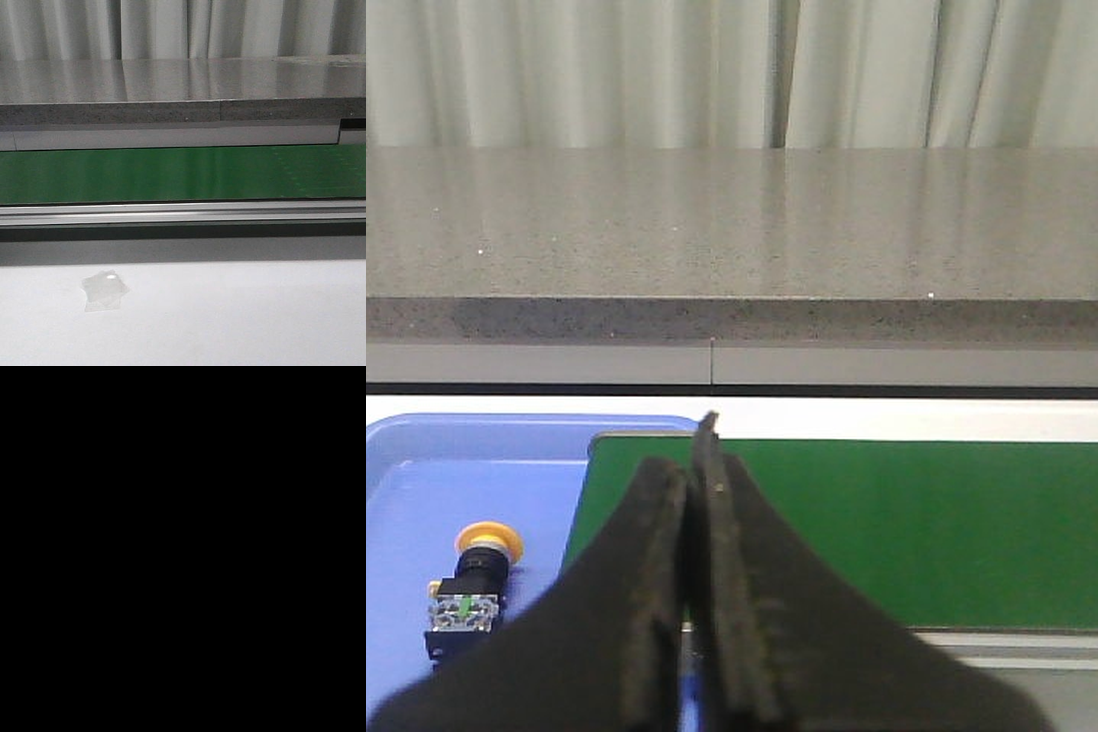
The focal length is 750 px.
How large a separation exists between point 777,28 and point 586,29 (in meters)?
0.269

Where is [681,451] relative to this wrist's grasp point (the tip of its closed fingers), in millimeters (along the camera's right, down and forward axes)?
(-22, 23, 329)

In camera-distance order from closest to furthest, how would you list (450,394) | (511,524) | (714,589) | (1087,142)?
(714,589) < (511,524) < (450,394) < (1087,142)

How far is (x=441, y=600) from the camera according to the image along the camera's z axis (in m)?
0.389

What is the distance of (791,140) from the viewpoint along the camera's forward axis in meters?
1.112

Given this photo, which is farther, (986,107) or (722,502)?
(986,107)

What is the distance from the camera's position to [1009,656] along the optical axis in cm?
34.8

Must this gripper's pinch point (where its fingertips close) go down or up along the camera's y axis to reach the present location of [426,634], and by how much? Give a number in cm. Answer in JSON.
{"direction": "down", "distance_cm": 10.6}

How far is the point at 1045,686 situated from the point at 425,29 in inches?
42.62

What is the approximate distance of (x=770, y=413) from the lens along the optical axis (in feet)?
2.040

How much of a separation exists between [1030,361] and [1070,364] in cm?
3.4

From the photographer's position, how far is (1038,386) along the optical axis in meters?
0.657

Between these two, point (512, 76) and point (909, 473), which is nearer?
point (909, 473)

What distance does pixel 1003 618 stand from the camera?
1.134 ft

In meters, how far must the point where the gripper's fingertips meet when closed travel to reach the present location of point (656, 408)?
0.506

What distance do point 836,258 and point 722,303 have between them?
0.144m

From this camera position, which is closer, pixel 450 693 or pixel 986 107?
pixel 450 693

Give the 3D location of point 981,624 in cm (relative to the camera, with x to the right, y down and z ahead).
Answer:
(10.8, 11.3, 34.4)

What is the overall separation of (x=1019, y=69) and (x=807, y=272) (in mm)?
645

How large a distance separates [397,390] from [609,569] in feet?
2.041

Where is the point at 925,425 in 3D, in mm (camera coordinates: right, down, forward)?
(155, 47, 618)

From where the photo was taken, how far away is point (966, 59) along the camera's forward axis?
42.07 inches

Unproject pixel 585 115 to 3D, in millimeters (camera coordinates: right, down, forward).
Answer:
(-217, -370, 1088)

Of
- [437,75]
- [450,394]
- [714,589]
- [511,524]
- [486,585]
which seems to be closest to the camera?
[714,589]

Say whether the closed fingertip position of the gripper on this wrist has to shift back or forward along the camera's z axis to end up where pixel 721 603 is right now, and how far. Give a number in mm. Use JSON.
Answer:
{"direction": "back", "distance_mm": 41}

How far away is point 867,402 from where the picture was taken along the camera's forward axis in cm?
64.6

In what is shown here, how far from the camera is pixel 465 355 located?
620 mm
